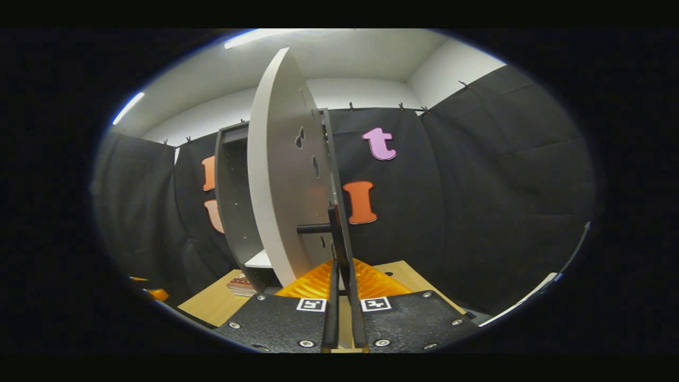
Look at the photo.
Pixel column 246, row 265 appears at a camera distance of 0.54 m.
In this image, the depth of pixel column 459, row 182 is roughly 0.96 m.
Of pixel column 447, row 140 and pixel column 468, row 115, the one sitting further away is pixel column 447, row 140.
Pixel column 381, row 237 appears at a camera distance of 1.07 m.
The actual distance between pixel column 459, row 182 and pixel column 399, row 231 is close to 0.58 m.
